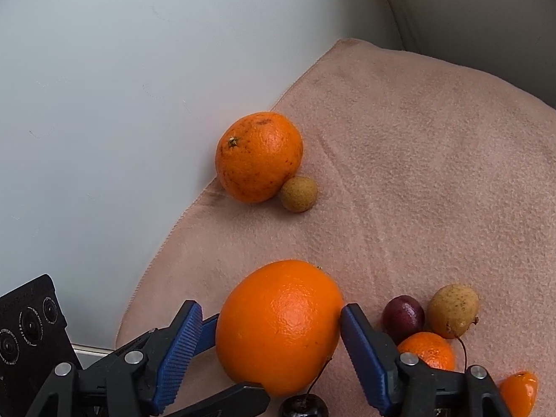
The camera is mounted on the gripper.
Q1. Does the pink fleece cloth @ (447, 175) come before or after the image centre in a right-to-left scan?
A1. Before.

Q2. If the items were listed from top to bottom as they appear in the image, would the dark cherry @ (304, 413) come before the big orange @ (276, 334)?
A2. No.

Q3. Which of the dark cherry @ (304, 413) or the small brown fruit @ (297, 194) could a straight wire from the camera reach using the shorter length?
A3. The dark cherry.

Q4. Sweeping your gaze down the frame from its upper edge, which would you notice first, the dark cherry @ (304, 413) or the big orange @ (276, 334)?
A4. The big orange.

